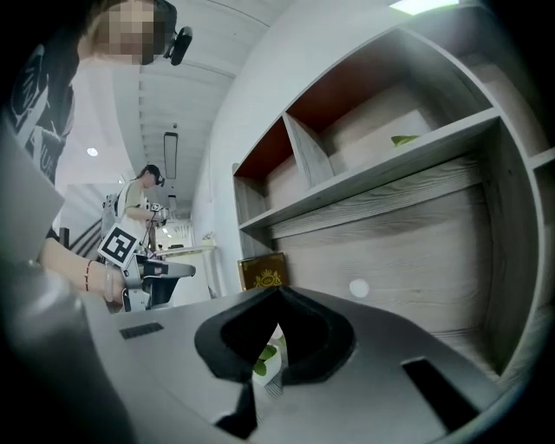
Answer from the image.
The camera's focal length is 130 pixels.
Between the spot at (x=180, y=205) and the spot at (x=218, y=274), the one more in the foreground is the spot at (x=218, y=274).
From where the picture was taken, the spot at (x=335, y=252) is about 321 mm away.
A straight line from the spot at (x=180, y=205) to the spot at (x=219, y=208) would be 3430 mm long.
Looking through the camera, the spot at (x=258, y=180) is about 549 mm away.
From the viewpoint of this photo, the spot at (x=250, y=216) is 485 mm away.
